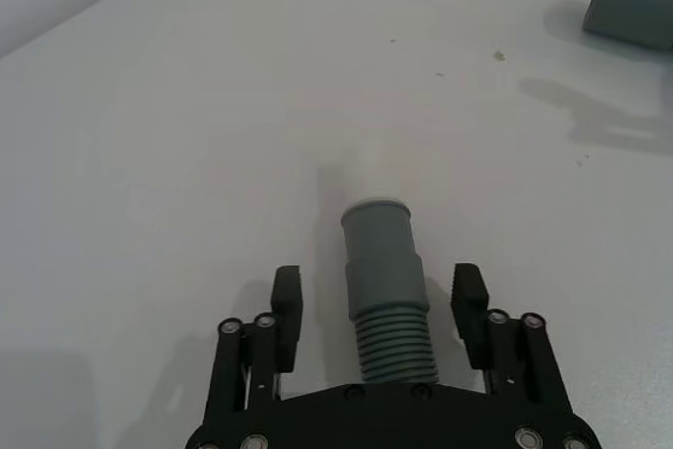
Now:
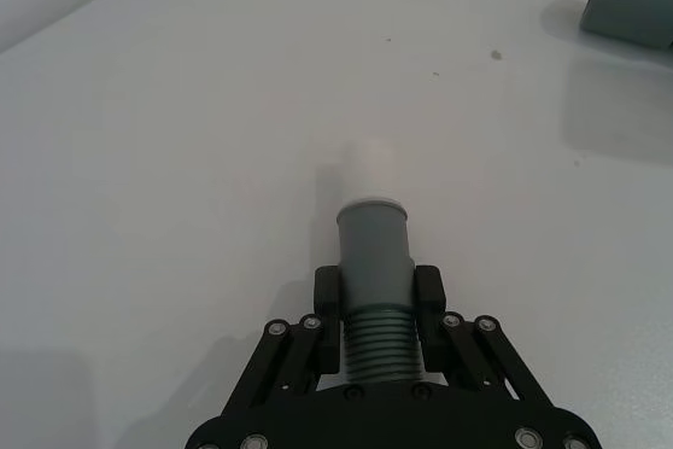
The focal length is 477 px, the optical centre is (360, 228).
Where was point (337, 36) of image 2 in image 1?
[340, 37]
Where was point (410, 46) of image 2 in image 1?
[413, 47]
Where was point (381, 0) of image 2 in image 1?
[384, 1]
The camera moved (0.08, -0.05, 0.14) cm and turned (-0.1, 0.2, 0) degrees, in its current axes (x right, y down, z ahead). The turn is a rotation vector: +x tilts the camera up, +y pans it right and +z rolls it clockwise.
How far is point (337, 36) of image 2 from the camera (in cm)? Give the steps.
Match in image 1: (340, 37)
Lens distortion: small
Without the rotation = (340, 37) rotated by (0.1, -0.2, 0) degrees = (338, 36)
Shift in x = 338 - 337 = 1 px, too small to triangulate
Estimated depth ≈ 20.6 cm
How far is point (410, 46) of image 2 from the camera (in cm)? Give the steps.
Match in image 1: (413, 47)
Lens distortion: small
Without the rotation = (413, 47) rotated by (0.1, -0.2, 0) degrees = (411, 46)
Shift in x = 411 - 410 = 1 px, too small to triangulate
Estimated depth ≈ 20.8 cm
